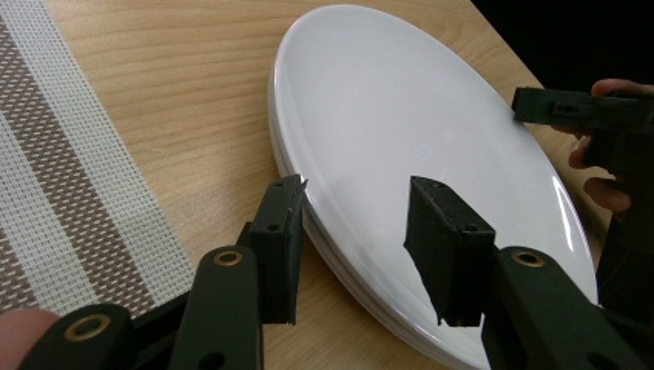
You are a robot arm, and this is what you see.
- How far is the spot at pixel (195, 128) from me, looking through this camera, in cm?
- Around 13.3 cm
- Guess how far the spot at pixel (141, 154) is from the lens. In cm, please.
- Around 11.7 cm
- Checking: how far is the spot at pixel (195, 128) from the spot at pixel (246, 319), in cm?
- Around 10.0 cm
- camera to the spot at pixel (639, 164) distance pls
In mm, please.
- Around 221 mm
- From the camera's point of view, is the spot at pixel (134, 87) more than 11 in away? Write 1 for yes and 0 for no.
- 0
